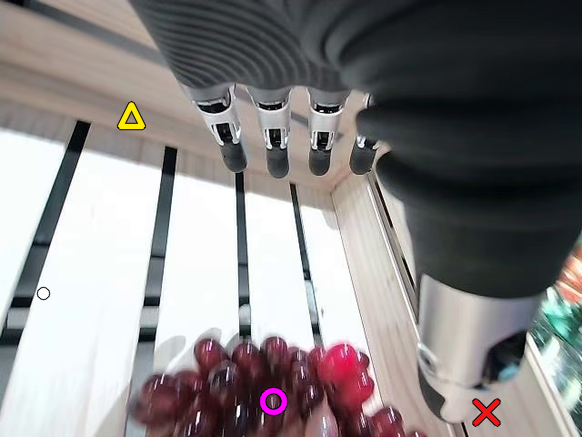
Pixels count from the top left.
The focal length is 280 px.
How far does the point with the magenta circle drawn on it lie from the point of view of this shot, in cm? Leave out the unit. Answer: 17.4
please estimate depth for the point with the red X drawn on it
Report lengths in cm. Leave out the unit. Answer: 20.2
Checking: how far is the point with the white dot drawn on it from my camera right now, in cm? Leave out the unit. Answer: 17.7
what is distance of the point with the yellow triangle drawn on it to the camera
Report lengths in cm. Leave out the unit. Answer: 26.8
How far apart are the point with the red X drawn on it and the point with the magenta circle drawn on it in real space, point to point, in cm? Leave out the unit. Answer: 15.2
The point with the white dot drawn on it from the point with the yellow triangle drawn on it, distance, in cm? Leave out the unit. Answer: 17.4
